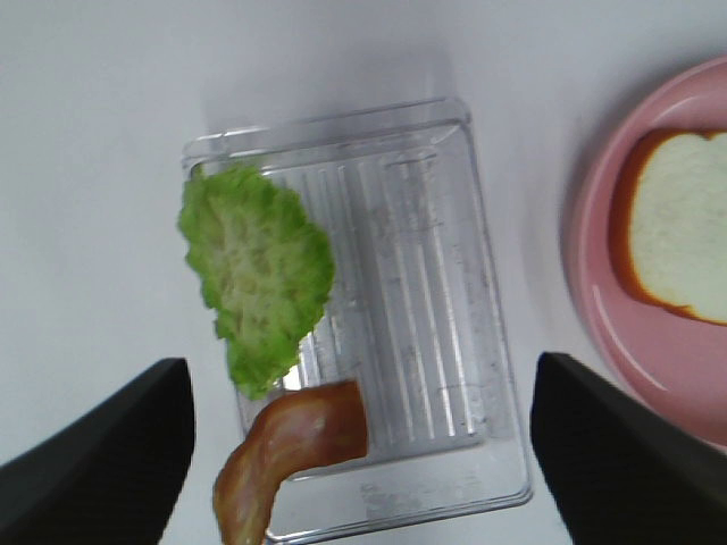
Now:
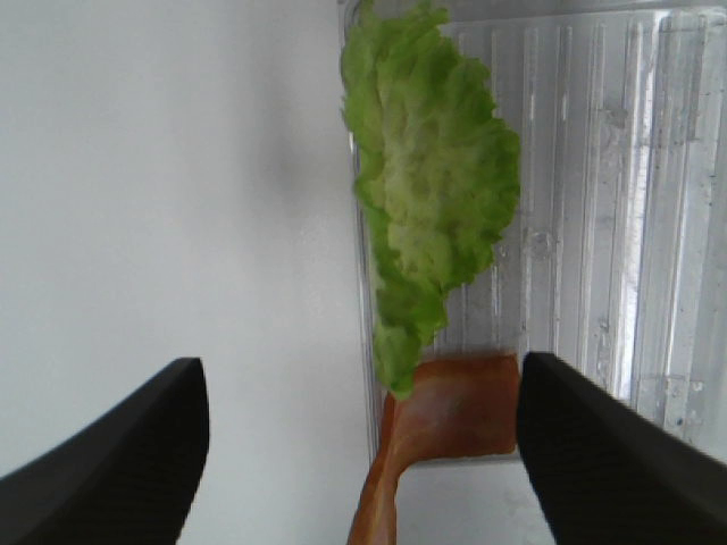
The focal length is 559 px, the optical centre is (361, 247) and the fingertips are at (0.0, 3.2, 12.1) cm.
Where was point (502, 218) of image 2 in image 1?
[325, 285]
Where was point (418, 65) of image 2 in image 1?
[251, 196]
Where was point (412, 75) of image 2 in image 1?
[247, 203]
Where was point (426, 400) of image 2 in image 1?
[298, 421]
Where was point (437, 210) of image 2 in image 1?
[279, 283]
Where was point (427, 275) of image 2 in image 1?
[278, 327]
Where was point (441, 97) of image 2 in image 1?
[270, 213]
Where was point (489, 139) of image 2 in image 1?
[307, 236]
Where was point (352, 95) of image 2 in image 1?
[184, 214]
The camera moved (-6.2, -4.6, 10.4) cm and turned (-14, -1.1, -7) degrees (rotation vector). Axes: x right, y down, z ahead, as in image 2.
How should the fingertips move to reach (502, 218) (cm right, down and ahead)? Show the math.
Same point in image 1: (325, 285)
Lens distortion: small
Corrected for the turn = (325, 285) rotated by (14, 1.1, 7) degrees = (339, 144)
Parallax in x = 339 - 502 = -163 px
Pixels from centre = 339 - 361 = -22 px
Depth = (focal length * move right - pixels from centre * move ahead) / parallax = (559 * (-6.2) - (-22) * 10.4) / (-163) = (-3465.8 - (-228.8)) / (-163) = -3237 / (-163) = 19.9 cm
Right of the camera = (x - centre x) * depth / focal length = (502 - 361) * 19.9 / 559 = 5.0 cm
Down from the camera = (y - centre y) * depth / focal length = (218 - 247) * 19.9 / 559 = -1.0 cm
From the fingertips = (right, down, depth) - fingertips = (5.0, -1.0, 19.9) - (0.0, 3.2, 12.1) = (5.0, -4.2, 7.8) cm
Is that point where the fingertips would close? no
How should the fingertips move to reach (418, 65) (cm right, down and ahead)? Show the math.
Same point in image 1: (251, 196)
Lens distortion: small
Corrected for the turn = (251, 196) rotated by (14, 1.1, 7) degrees = (272, 40)
Parallax in x = 272 - 418 = -146 px
Pixels from centre = 272 - 361 = -89 px
Depth = (focal length * move right - pixels from centre * move ahead) / parallax = (559 * (-6.2) - (-89) * 10.4) / (-146) = (-3465.8 - (-925.6)) / (-146) = -2540.2 / (-146) = 17.4 cm
Right of the camera = (x - centre x) * depth / focal length = (418 - 361) * 17.4 / 559 = 1.8 cm
Down from the camera = (y - centre y) * depth / focal length = (65 - 247) * 17.4 / 559 = -5.7 cm
From the fingertips = (right, down, depth) - fingertips = (1.8, -5.7, 17.4) - (0.0, 3.2, 12.1) = (1.8, -8.9, 5.3) cm
Is that point where the fingertips would close? no
